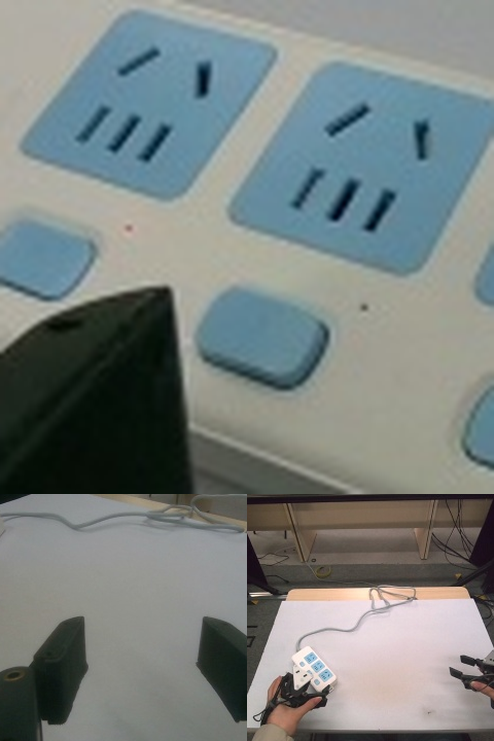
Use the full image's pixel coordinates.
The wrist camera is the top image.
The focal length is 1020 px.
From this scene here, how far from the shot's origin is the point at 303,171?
0.546 ft

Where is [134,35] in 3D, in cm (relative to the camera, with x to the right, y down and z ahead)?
(-1.9, -3.8, 19.6)

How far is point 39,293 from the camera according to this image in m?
0.171

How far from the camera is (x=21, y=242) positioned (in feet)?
0.583

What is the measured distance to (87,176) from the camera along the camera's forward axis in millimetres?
181

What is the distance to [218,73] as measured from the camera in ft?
0.603

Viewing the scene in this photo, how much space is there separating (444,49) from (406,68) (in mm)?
43

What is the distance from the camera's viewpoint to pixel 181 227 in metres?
0.169

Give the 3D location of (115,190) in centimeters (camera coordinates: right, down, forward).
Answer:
(-2.0, -0.9, 17.7)

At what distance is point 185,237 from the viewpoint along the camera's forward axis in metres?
0.168

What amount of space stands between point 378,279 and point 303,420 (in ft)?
0.077

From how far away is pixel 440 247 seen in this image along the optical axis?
151 millimetres
